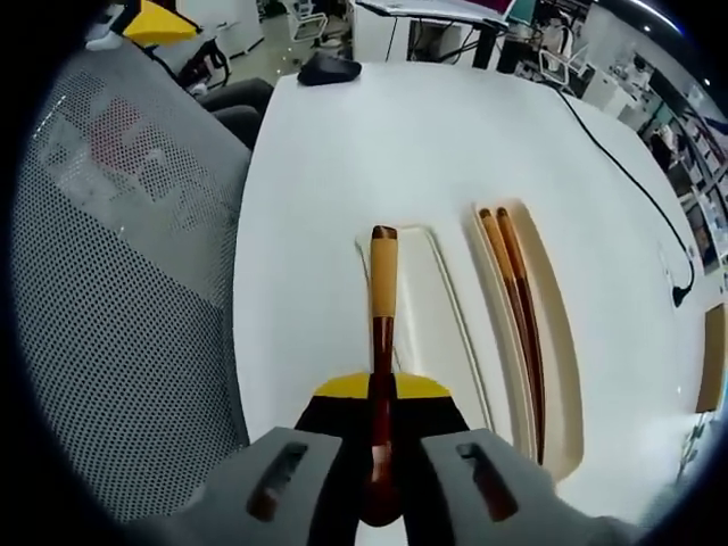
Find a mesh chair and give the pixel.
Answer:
(102, 284)

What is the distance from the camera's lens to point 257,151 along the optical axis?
8.86 inches

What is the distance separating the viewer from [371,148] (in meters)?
0.218

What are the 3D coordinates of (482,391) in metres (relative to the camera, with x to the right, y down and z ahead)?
(0.073, 0.085, 0.136)

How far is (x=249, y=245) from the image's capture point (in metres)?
0.180

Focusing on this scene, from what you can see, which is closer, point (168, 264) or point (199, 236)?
point (168, 264)

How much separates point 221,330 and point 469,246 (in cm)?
21.4

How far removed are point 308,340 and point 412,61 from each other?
475 millimetres

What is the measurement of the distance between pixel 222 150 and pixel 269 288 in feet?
0.516

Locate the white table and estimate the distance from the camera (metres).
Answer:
(399, 137), 0.225 metres

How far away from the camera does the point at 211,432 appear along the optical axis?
0.379 feet

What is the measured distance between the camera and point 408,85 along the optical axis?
10.86 inches

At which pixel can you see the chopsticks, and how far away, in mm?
(518, 307), 152 mm

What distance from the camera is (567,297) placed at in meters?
0.159

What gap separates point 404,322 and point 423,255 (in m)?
0.051

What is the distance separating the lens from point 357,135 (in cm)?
22.7

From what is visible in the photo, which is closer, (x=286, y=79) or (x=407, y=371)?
(x=407, y=371)

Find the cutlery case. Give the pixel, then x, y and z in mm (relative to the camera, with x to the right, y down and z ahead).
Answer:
(560, 375), at (140, 82, 128)

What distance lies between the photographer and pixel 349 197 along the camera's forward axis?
0.638ft

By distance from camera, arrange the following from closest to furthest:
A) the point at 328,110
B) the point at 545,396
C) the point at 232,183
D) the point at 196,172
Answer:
the point at 545,396 < the point at 196,172 < the point at 232,183 < the point at 328,110

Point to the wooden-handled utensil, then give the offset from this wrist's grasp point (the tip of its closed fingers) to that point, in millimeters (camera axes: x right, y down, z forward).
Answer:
(381, 307), offset (-8, -33, 4)

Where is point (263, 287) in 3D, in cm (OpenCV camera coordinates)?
(-8.4, 1.5, 16.6)
